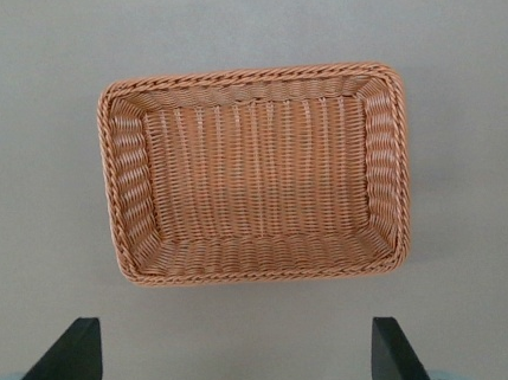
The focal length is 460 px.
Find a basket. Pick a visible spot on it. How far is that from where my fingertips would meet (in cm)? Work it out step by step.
Where the fingertips would meet: pixel (237, 327), depth ~ 16.4 cm
Basket: pixel (248, 175), depth ~ 57.9 cm
Ahead = object depth - fingertip depth = 57.9 - 16.4 = 41.5 cm
Right of the fingertips ~ -1.3 cm
Down from the fingertips ~ -3.5 cm
Distance = sqrt(ahead**2 + right**2 + down**2) = sqrt(41.5**2 + (-1.3)**2 + (-3.5)**2) = 41.7 cm
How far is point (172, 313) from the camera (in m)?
0.60
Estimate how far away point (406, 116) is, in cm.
51.0
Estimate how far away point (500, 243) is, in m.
0.58
